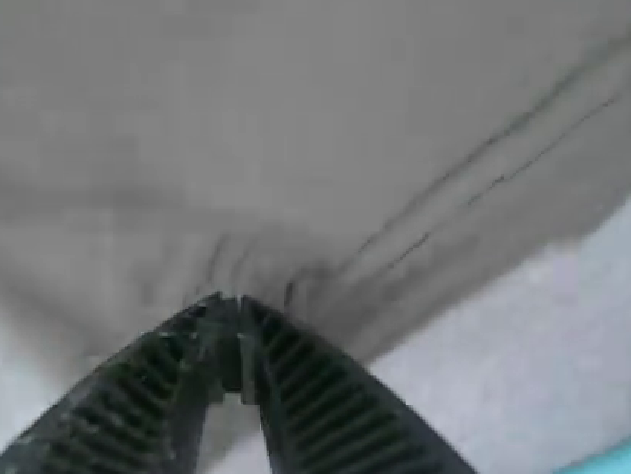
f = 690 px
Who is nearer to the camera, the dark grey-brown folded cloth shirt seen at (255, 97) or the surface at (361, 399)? The surface at (361, 399).
